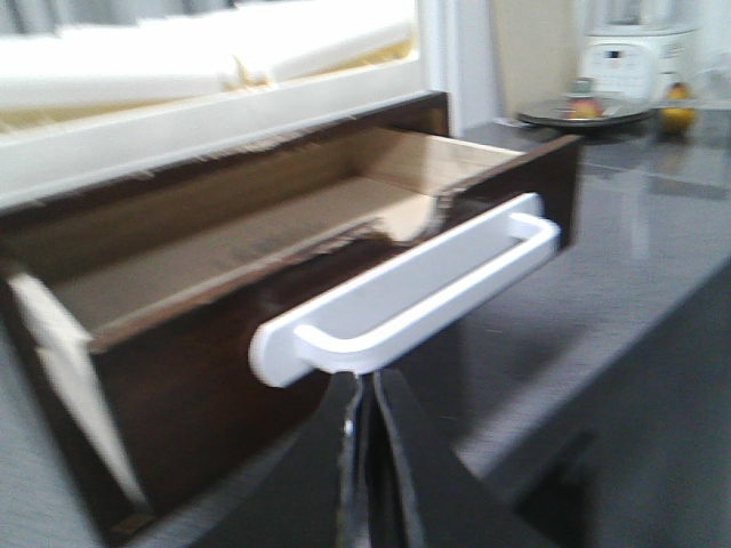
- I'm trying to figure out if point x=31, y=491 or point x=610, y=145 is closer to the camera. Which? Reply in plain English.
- Point x=31, y=491 sits closer.
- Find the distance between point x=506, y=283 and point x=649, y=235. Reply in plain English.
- ~44.9 cm
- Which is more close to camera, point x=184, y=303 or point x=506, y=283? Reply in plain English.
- Point x=184, y=303 is closer.
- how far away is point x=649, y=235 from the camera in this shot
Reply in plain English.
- Looks like 64.8 cm.
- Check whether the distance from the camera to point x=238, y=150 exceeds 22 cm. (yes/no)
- yes
